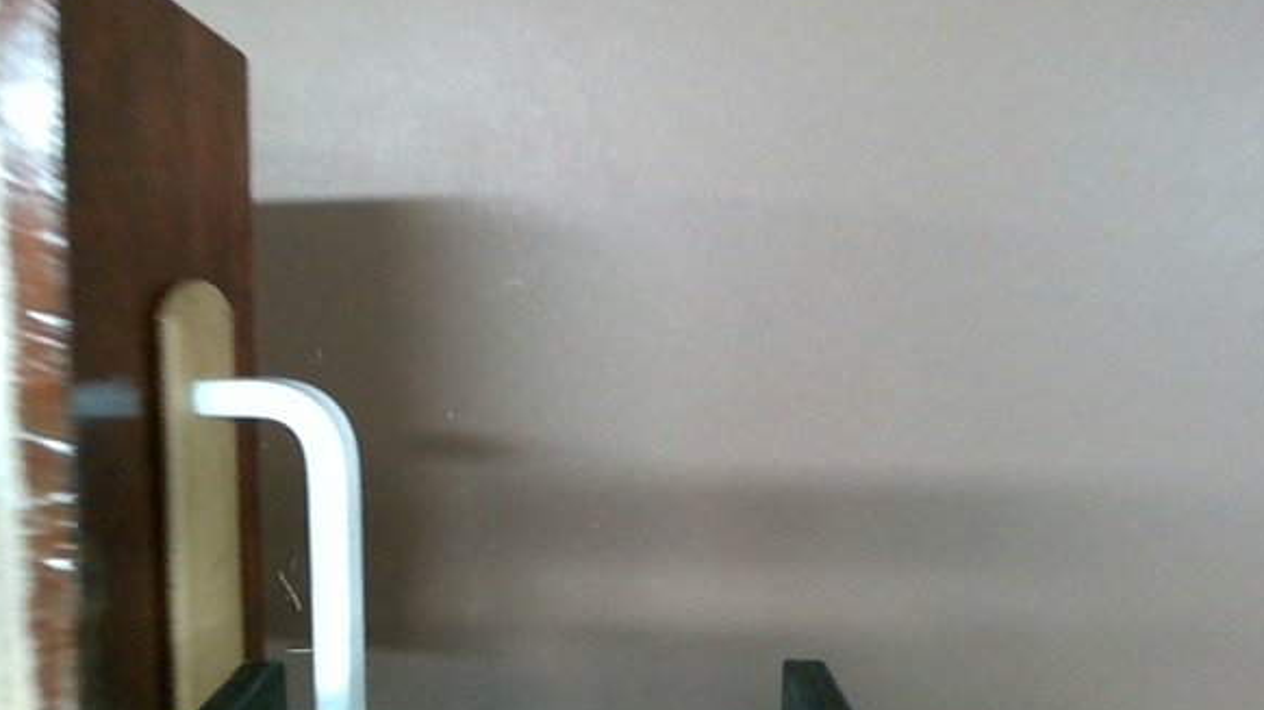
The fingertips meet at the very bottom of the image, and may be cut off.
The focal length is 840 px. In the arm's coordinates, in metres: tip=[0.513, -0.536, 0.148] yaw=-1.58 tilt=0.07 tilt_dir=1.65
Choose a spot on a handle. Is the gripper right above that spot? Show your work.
Handle: pixel (333, 572)
Spot straight below the gripper: (589, 489)
Gap right in the picture ≈ -0.040 m
Gap up in the picture ≈ 0.022 m (measured in the arm's xy plane; from this camera angle, the point appears below the landing spot)
Picture right, in the arm's axes = (cos(yaw), sin(yaw)) = (cos(-1.58), sin(-1.58)) = (-0.009, -1.000)
Picture up, in the arm's axes = (-sin(yaw), cos(yaw)) = (1.000, -0.009)
Move = gap right · picture right + gap up · picture up = -0.040 · (-0.009, -1.000) + 0.022 · (1.000, -0.009) = (0.022, 0.040) m
New position = tip + move = (0.513, -0.536) + (0.022, 0.040) = (0.535, -0.496) m
Distance to move = √(0.022² + 0.040²) = 0.046 m
Lined up (within 0.02 m)? 0.046 ≥ 0.02, so no
